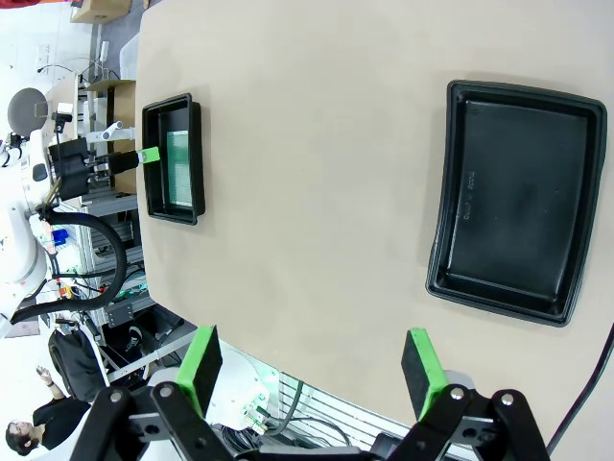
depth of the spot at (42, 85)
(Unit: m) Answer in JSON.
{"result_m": 2.088}
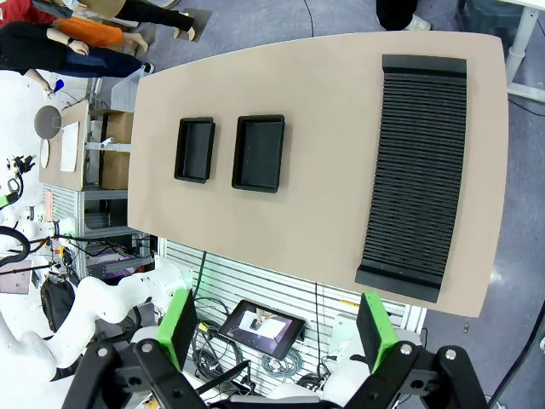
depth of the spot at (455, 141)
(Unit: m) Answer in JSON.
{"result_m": 0.507}
